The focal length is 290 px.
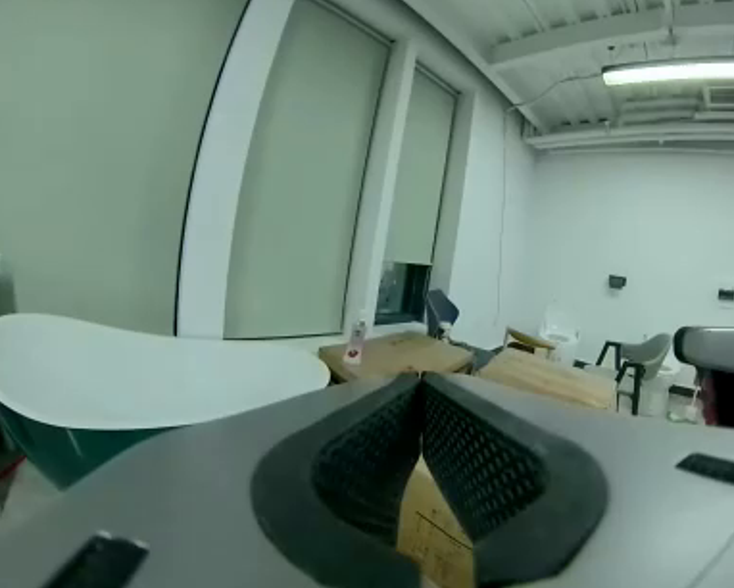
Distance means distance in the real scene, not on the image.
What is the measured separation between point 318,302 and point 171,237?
952 mm

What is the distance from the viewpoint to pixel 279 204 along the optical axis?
5.319ft

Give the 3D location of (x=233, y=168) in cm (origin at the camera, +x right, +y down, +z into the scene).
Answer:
(-65.3, -56.6, 125.9)

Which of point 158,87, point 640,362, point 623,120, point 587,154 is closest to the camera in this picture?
point 158,87

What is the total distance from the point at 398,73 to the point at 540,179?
2.305 meters

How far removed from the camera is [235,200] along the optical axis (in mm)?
1310

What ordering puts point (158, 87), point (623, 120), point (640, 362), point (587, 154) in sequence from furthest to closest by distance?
point (587, 154) → point (623, 120) → point (640, 362) → point (158, 87)

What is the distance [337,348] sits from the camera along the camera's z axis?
150.6cm

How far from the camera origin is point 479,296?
271.2 cm

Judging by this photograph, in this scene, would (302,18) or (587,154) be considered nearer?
(302,18)

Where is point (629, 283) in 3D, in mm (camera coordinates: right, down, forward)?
(2678, 30, 2322)

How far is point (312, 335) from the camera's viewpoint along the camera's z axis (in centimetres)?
199.3

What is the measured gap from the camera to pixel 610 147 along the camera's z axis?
7.340 feet

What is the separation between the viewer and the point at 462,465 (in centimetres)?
8.8

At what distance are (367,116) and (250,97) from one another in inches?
34.02

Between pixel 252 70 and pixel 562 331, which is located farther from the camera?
pixel 562 331

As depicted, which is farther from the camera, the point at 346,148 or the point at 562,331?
the point at 562,331

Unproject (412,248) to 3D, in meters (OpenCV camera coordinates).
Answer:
(0.360, -0.357, 2.302)

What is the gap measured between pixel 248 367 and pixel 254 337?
22.69 inches

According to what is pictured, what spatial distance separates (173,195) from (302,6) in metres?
1.364

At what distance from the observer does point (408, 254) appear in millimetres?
2294

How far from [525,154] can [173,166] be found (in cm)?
331.5

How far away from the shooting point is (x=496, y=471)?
74mm
